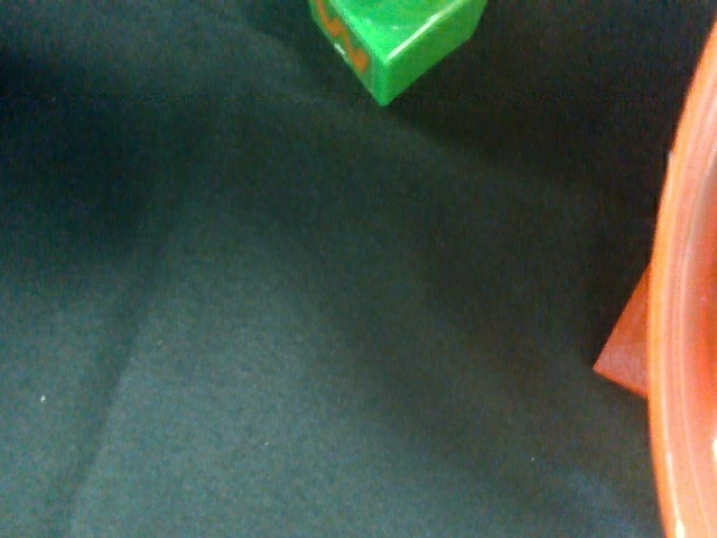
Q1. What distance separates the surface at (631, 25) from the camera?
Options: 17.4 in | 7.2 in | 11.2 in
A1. 7.2 in

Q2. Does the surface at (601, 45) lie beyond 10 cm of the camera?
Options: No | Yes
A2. Yes

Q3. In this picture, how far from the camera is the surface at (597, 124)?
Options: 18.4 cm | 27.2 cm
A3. 18.4 cm

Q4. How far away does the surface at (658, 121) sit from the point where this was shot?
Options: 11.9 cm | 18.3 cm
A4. 18.3 cm

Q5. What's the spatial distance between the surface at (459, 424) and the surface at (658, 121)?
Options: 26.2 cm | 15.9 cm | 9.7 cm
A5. 9.7 cm

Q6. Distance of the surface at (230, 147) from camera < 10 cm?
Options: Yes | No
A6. No

